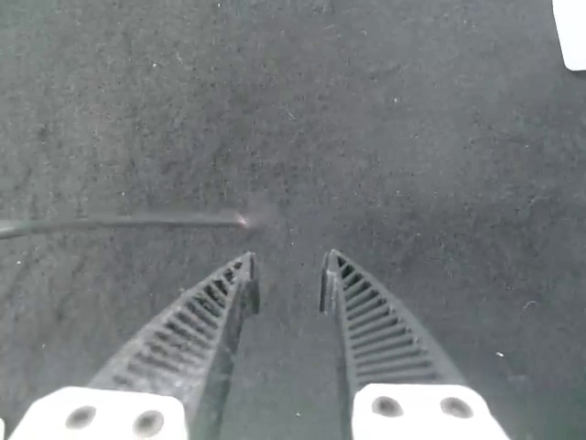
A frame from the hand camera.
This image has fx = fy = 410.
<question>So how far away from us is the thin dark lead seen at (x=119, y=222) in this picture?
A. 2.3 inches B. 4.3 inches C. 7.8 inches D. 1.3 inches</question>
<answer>C.</answer>
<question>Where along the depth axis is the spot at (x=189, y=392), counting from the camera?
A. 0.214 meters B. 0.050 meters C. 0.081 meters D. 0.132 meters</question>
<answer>C.</answer>
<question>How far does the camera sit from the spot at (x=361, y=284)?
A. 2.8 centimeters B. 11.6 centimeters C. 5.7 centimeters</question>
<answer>B.</answer>
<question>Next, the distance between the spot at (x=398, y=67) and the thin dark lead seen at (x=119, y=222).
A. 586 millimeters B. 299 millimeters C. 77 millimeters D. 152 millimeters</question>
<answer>D.</answer>
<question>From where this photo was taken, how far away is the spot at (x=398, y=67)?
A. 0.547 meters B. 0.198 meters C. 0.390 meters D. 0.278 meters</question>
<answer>B.</answer>
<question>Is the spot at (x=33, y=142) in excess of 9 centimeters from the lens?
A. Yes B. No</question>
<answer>A.</answer>
